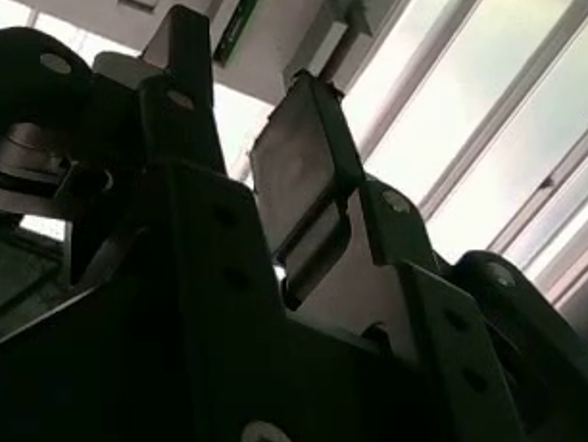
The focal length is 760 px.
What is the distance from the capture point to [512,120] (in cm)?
31.2

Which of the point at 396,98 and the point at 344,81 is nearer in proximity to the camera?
the point at 344,81

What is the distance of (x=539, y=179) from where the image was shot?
1.091 ft

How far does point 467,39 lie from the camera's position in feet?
0.944

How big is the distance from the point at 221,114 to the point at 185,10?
0.149 m

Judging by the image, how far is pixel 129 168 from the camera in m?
0.111

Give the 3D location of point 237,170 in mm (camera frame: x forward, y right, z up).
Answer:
(318, -24, 21)

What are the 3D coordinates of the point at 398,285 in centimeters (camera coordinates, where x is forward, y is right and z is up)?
(10.5, 1.3, -0.8)

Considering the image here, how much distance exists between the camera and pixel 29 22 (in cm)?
26.9

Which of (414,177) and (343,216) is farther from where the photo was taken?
(414,177)

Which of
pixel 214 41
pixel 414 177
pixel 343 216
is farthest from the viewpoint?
pixel 414 177

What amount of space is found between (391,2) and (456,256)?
132mm

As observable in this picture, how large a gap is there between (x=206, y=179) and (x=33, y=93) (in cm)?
2.7

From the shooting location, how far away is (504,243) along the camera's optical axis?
1.171ft

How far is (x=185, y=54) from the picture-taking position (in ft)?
0.443

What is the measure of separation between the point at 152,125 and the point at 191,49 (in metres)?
0.036

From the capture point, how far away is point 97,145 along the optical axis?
10.7 cm

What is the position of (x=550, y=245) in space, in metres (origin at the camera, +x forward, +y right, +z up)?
(0.355, 0.111, -0.009)

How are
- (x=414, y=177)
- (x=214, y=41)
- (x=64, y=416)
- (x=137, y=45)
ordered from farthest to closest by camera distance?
(x=414, y=177), (x=137, y=45), (x=214, y=41), (x=64, y=416)

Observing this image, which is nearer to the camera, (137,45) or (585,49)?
(137,45)

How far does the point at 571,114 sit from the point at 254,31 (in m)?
0.132

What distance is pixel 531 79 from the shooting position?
301 mm
